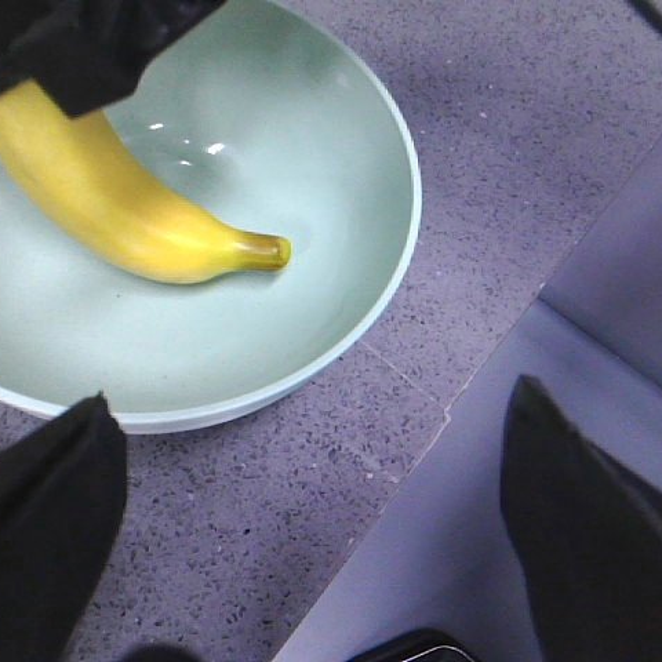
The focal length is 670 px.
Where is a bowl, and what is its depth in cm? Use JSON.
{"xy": [259, 117], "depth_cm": 31.9}
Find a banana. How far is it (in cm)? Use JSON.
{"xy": [73, 166], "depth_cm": 25.6}
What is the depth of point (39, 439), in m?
0.090
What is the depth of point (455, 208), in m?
0.377
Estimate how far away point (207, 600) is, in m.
0.263
